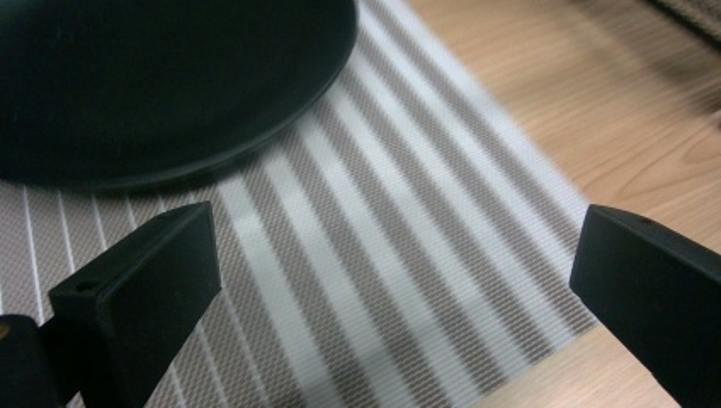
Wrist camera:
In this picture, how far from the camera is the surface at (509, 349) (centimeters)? 14.0 cm
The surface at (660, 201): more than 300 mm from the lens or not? No
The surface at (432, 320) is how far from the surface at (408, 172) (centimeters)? 6.9 cm
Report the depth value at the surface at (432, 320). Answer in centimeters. 14.3 cm
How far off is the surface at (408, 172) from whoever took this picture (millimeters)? 176 mm
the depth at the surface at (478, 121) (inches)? 7.6 in
